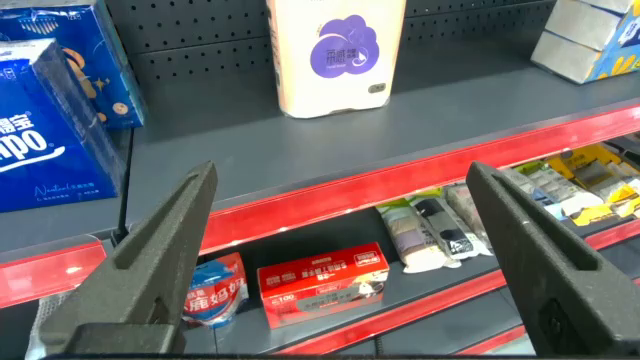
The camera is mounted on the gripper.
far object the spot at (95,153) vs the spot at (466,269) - The spot at (466,269)
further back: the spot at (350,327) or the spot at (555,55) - The spot at (350,327)
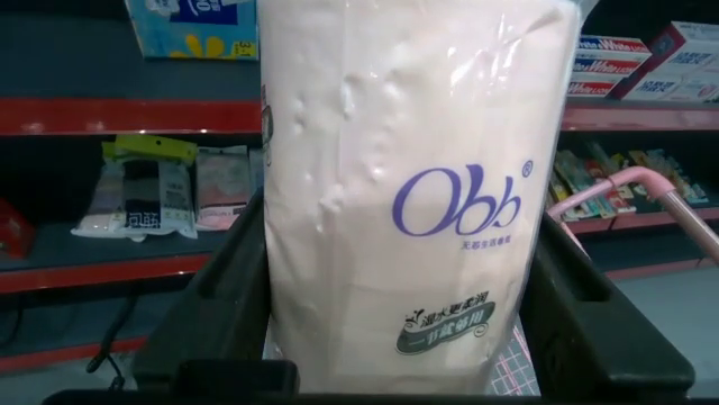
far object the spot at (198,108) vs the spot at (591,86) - The spot at (591,86)
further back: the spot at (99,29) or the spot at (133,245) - The spot at (133,245)
